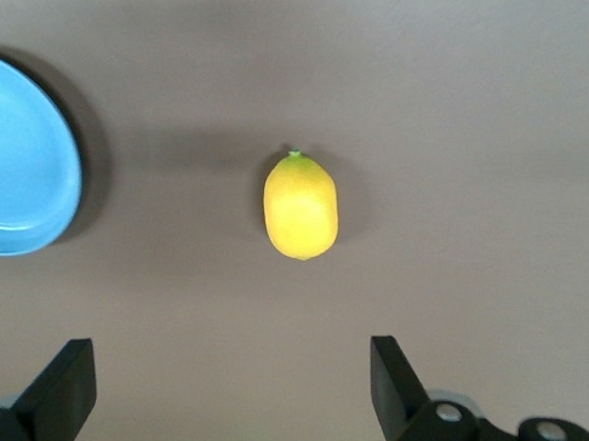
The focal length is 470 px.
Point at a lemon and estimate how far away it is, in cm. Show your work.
Position in the image: (301, 192)
Edges: (301, 153), (301, 258)
Apparent span = 258 - 153 = 105 px
Actual span ≈ 8.7 cm
Depth = focal length · actual span / apparent span = 470 · 8.7 / 105 = 38.9 cm
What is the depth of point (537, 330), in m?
0.449
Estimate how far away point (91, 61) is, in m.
0.403
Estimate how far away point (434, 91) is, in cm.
37.8
